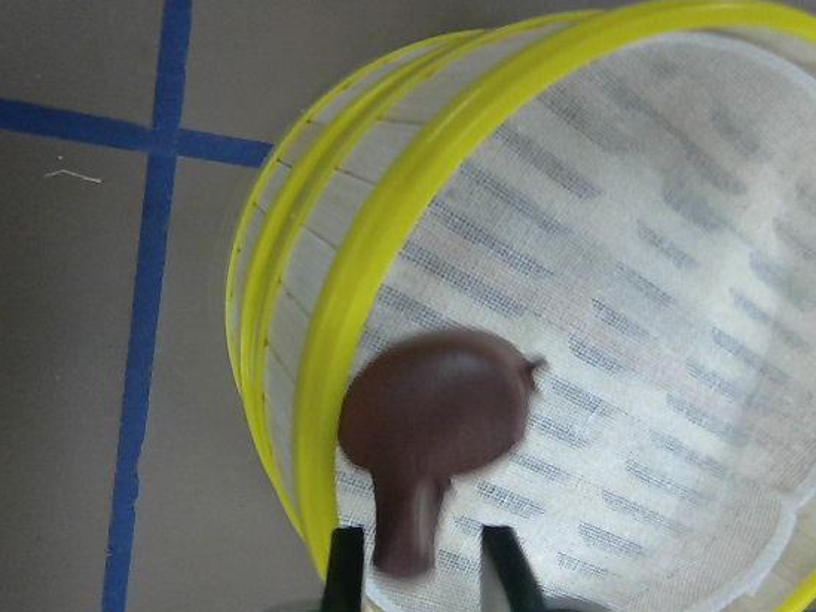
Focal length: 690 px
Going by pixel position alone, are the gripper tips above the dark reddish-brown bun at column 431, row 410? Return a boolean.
False
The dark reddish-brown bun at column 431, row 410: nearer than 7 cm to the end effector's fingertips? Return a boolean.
True
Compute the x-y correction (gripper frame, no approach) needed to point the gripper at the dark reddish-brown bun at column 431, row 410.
0.2 cm right and 3.6 cm up
